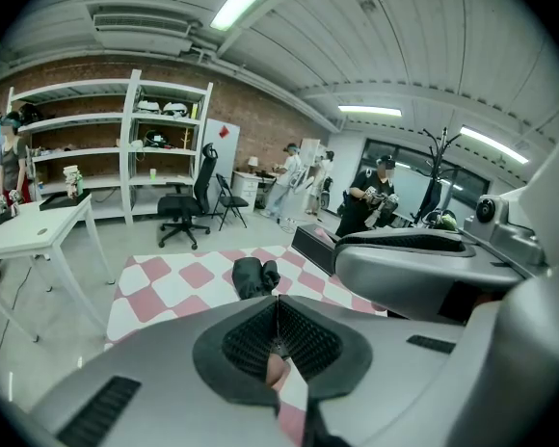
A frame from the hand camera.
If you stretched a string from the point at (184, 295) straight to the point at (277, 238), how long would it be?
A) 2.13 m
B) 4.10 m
A
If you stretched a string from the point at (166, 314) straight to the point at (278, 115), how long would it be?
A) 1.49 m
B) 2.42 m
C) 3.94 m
C
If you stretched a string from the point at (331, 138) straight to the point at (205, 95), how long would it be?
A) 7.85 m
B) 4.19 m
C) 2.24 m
B
